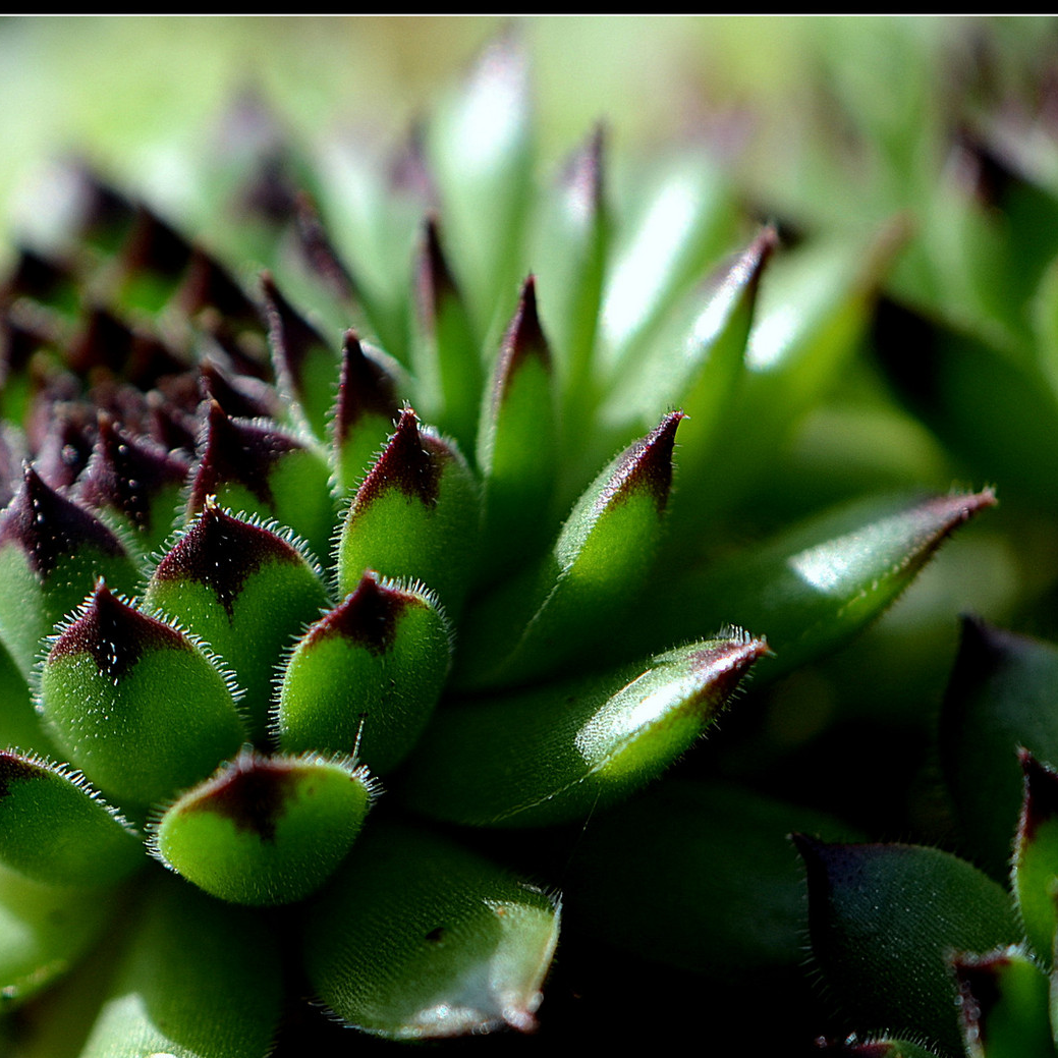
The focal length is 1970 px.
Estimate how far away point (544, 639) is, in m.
0.09
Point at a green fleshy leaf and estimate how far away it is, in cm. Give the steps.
Location: (573, 739)
Endpoints: (400, 795), (768, 652)
Size in the image = √((768 - 400)² + (795 - 652)²) = 395 px
Actual size ≈ 1.8 cm
Depth = focal length · actual size / size in the image = 1970 · 1.8 / 395 = 9.0 cm
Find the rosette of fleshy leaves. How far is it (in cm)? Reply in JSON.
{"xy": [298, 589], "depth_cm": 8.9}
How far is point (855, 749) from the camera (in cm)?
10.8
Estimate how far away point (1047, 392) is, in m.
0.11
